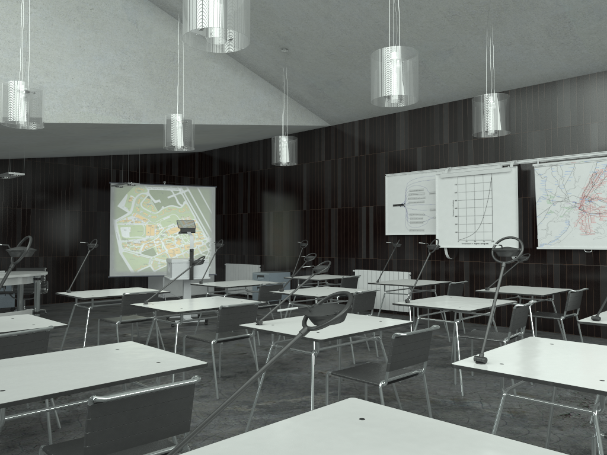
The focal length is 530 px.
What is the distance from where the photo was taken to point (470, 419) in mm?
3491

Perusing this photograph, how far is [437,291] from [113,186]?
563cm

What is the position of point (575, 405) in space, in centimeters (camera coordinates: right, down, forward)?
(196, 128, 377)

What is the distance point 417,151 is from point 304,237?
2739 mm

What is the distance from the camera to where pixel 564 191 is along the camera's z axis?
6.55 meters

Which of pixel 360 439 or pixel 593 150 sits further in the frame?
pixel 593 150

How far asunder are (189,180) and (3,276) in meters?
5.82

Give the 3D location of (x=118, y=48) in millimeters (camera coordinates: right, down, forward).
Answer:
(-2325, -2250, 6597)

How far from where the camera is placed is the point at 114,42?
6570mm

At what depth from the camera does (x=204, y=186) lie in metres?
10.6

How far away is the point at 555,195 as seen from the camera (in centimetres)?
663

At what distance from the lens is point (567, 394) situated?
13.2 ft

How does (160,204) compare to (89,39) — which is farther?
(160,204)

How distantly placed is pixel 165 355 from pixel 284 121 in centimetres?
664

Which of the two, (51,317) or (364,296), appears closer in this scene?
(364,296)

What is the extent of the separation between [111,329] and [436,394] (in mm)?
4647

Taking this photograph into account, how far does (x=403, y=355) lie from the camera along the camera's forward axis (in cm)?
285

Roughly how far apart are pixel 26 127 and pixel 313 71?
165 inches

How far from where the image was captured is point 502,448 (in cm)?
133

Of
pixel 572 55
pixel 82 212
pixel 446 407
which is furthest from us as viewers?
pixel 82 212

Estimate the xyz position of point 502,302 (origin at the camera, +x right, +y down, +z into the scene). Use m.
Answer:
(1.69, 0.64, 4.48)

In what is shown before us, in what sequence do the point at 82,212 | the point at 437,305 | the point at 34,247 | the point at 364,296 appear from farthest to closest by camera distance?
the point at 82,212, the point at 34,247, the point at 364,296, the point at 437,305

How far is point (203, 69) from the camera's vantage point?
7517mm
